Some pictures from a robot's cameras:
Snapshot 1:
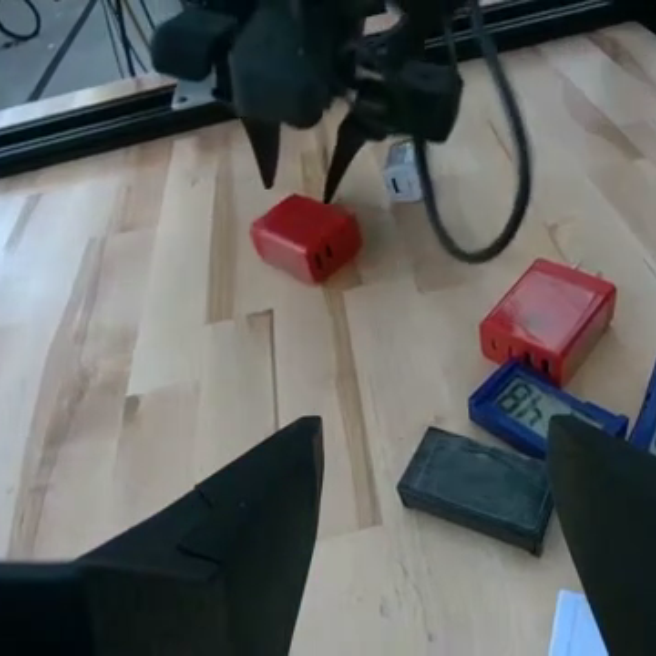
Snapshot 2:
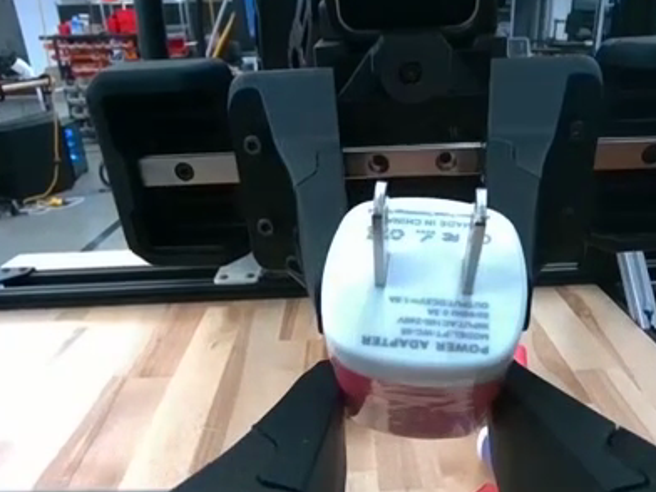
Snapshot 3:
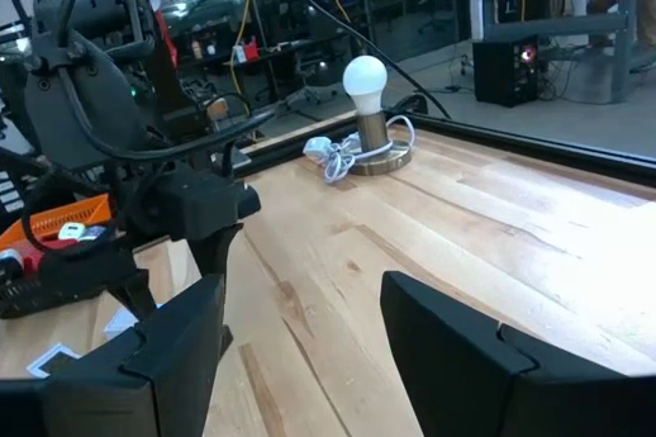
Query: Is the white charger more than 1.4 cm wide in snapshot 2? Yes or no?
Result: yes
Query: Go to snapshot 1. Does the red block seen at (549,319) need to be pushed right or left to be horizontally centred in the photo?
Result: left
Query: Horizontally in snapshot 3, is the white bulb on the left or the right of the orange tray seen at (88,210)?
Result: right
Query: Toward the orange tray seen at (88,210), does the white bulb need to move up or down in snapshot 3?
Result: down
